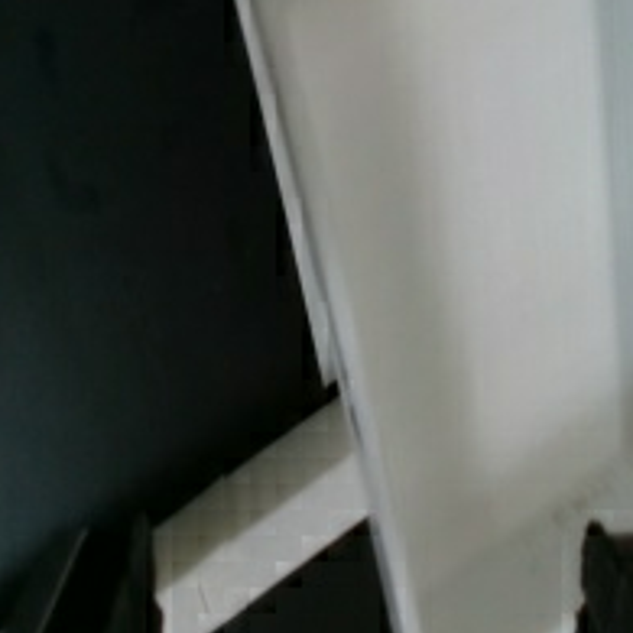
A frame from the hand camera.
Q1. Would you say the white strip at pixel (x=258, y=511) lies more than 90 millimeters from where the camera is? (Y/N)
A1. Y

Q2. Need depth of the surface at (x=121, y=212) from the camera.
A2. 208 millimeters

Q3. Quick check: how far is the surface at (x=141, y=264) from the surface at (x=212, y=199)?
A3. 33 millimeters

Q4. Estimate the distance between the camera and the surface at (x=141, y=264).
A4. 214 millimeters

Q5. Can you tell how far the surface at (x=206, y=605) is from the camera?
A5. 218 millimeters

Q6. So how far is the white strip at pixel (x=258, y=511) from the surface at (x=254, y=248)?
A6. 63 millimeters

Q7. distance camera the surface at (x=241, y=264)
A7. 222 millimeters

